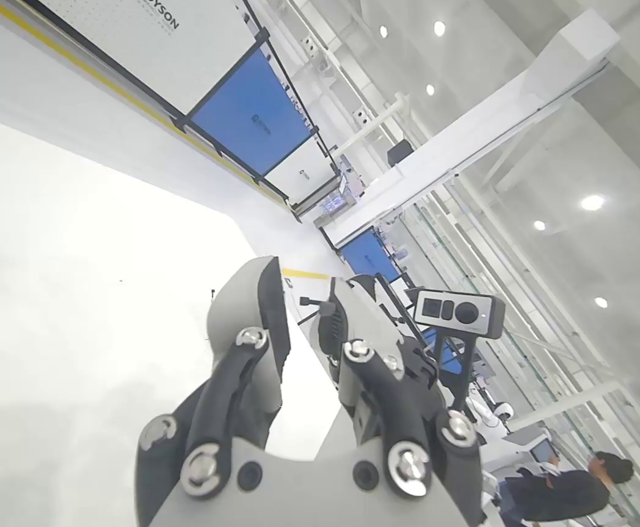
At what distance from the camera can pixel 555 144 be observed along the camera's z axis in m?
2.986

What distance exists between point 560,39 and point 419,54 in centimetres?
240.1

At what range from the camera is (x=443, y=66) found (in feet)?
12.222

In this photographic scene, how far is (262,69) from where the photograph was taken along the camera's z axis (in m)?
2.115

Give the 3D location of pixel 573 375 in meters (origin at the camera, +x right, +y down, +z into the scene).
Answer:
(3.968, 1.751, 4.321)

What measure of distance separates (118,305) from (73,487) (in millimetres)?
184

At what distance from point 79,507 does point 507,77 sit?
4.119m

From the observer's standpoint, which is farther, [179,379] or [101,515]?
[179,379]

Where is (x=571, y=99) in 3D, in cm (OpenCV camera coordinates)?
(223.8, -146.5, 258.7)

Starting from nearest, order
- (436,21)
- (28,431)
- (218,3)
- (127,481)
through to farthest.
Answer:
(28,431)
(127,481)
(218,3)
(436,21)

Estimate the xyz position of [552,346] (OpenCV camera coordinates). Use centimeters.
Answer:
(356.9, 127.6, 427.6)

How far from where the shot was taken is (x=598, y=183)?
9.073 feet

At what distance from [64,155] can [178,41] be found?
183.6cm

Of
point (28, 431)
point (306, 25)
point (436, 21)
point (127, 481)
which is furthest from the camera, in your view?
point (306, 25)

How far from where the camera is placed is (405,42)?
4.120 meters

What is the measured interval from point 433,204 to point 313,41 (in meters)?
3.461

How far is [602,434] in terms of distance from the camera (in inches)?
154.84

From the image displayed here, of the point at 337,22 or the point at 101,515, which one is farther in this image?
the point at 337,22

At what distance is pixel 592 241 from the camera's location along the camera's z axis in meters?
3.157

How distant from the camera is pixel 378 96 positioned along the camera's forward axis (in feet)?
16.340

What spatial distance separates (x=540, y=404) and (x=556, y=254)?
2.756 metres

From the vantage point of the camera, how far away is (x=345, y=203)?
415.2 cm
